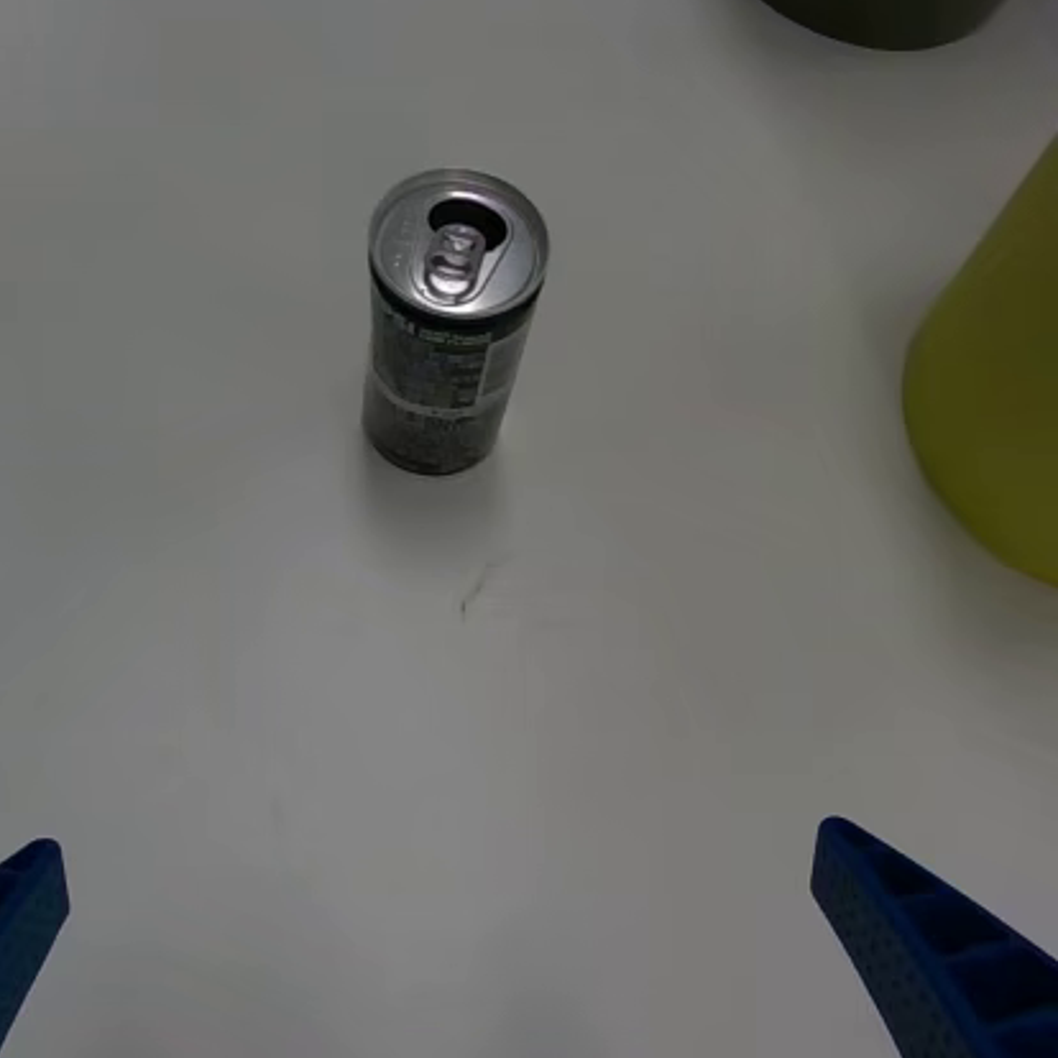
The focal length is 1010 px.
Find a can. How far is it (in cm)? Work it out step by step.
Position in the image: (453, 328)
Endpoints: (371, 320), (529, 325)
Size in pixels = √((529 - 371)² + (325 - 320)²) = 158 px
True size ≈ 4.6 cm
Depth = focal length · true size / size in pixels = 1010 · 4.6 / 158 = 29.4 cm
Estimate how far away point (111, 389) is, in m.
0.364
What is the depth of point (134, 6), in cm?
43.1
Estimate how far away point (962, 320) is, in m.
0.365
